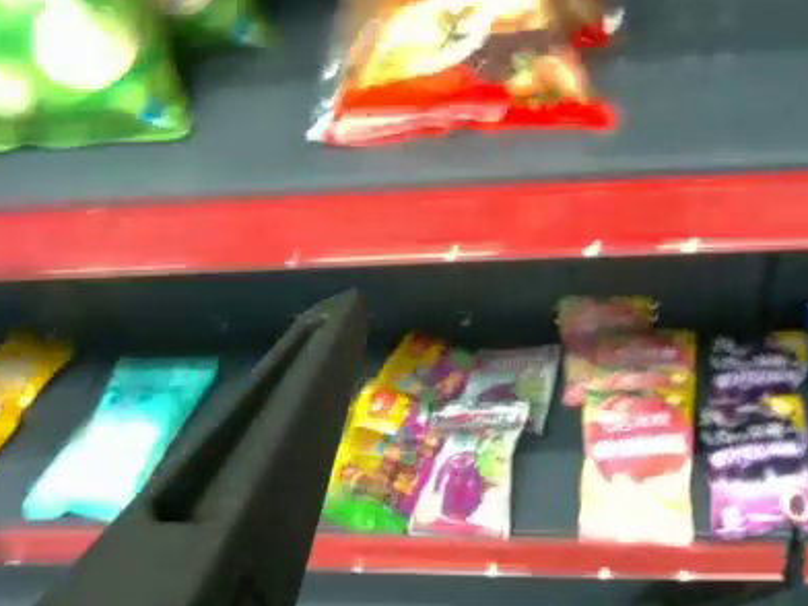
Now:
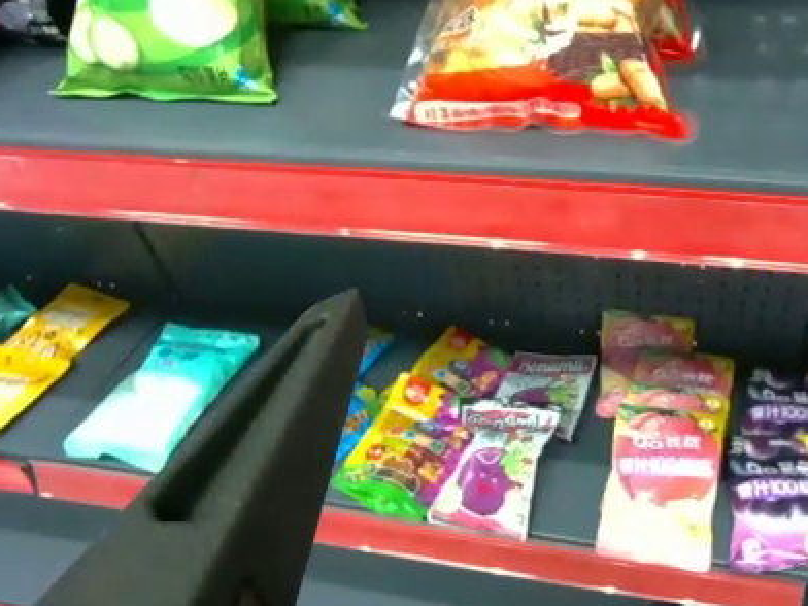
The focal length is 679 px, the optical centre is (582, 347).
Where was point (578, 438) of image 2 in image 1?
[548, 430]
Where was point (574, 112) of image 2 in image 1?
[494, 115]
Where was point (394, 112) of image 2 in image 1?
[312, 134]
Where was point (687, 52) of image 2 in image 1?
[601, 38]
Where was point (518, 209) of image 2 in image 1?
[451, 220]
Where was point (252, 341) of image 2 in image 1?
[207, 375]
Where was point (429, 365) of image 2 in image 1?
[392, 375]
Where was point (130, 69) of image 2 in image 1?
[25, 119]
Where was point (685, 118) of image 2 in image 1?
[609, 106]
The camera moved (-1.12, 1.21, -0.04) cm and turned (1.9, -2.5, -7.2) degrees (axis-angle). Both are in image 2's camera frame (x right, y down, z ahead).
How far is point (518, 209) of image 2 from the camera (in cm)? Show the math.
Same point in image 1: (451, 220)
Lens distortion: small
Without the rotation = (451, 220) rotated by (-1.9, 2.5, 7.2) degrees = (497, 231)
Shift in y = 231 − 209 = 22 px
Pixels from centre = 231 − 347 = -116 px
Depth = (focal length × move down − pixels from centre × move ahead) ÷ shift = (679 × 1.21 − (-116) × (-0.04)) ÷ 22 = (821.59 − 4.64) ÷ 22 = 816.95 ÷ 22 = 37.1 cm
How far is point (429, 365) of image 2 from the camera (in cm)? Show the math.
Same point in image 1: (392, 375)
Lens distortion: small
Without the rotation = (392, 375) rotated by (-1.9, 2.5, 7.2) degrees = (420, 375)
Shift in y = 375 − 365 = 10 px
Pixels from centre = 375 − 347 = 28 px
Depth = (focal length × move down − pixels from centre × move ahead) ÷ shift = (679 × 1.21 − 28 × (-0.04)) ÷ 10 = (821.59 − (-1.12)) ÷ 10 = 822.71 ÷ 10 = 82.3 cm
